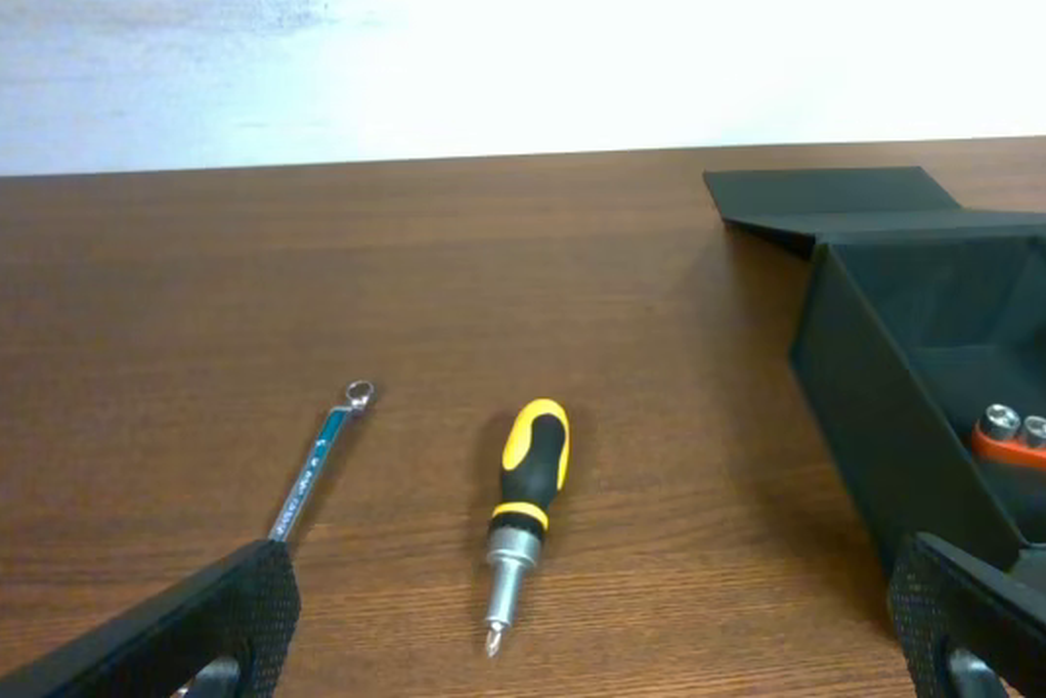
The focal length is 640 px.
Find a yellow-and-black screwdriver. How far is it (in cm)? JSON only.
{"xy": [538, 446], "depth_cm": 28.8}
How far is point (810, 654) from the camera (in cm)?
24.7
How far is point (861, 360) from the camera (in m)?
0.295
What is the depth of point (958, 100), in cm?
60.3
